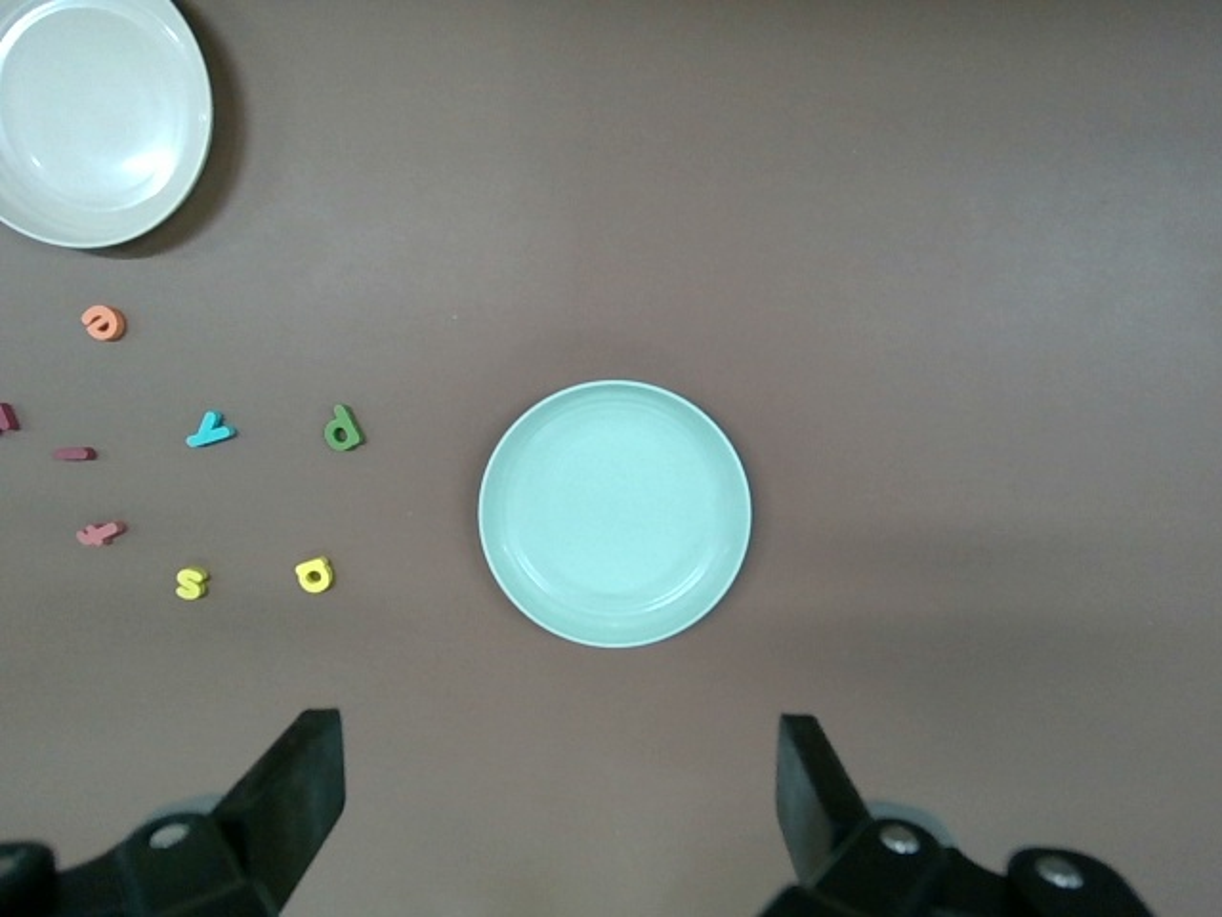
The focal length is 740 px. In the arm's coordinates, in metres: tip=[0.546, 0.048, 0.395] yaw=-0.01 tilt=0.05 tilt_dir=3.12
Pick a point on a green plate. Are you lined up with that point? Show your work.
Green plate: pixel (613, 495)
Going straight down, the gripper lands at: (620, 480)
Offset right in the image ≈ -0.005 m
Offset up in the image ≈ -0.011 m
Image right, in the arm's axes = (cos(yaw), sin(yaw)) = (cos(-0.01), sin(-0.01)) = (1.000, -0.010)
Image up, in the arm's axes = (-sin(yaw), cos(yaw)) = (0.010, 1.000)
Move = offset right * image right + offset up * image up = -0.005 * (1.000, -0.010) + (-0.011) * (0.010, 1.000) = (-0.005, -0.011) m
Target = tip + move = (0.546, 0.048) + (-0.005, -0.011) = (0.541, 0.037) m
Length of the move = sqrt((-0.005)^2 + (-0.011)^2) = 0.012 m
Lined up (within 0.02 m)? 0.012 < 0.02, so yes
